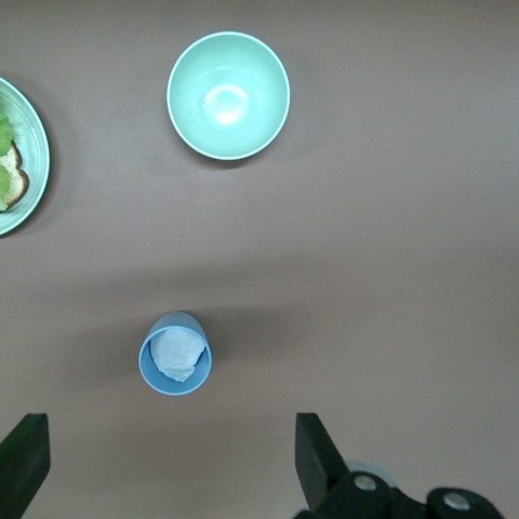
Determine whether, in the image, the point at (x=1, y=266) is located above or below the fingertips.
above
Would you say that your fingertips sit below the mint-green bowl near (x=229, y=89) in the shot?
yes
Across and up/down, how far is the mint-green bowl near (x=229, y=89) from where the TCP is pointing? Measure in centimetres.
4.4 to the right, 23.8 up
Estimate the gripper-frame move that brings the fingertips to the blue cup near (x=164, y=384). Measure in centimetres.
3.1 to the left, 10.4 down, 31.2 forward
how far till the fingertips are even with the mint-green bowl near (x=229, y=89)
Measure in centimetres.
34.8
